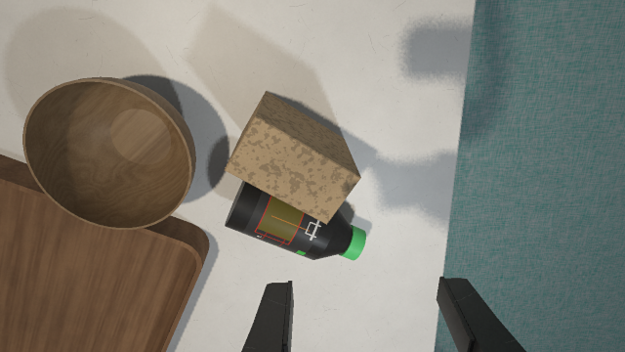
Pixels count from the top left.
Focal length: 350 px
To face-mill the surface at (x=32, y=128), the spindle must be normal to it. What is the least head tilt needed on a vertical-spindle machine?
Approx. 87°.
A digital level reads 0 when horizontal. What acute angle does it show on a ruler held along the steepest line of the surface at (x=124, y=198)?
Approx. 60°.
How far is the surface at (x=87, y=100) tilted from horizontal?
Approx. 53°.
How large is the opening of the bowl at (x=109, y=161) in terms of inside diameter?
Approx. 11.0 cm.
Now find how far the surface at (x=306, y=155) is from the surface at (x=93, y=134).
Approx. 19.0 cm.
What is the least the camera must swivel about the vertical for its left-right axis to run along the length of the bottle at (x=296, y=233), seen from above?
Approx. 27°.
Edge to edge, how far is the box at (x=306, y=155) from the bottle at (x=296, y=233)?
Approx. 1.0 cm.
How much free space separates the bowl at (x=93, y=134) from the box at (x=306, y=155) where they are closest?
Approx. 2.9 cm.
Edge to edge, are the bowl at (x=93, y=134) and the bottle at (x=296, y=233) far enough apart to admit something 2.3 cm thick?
Yes.
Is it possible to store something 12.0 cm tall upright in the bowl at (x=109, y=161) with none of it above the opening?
No.
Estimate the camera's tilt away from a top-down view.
Approx. 24°.
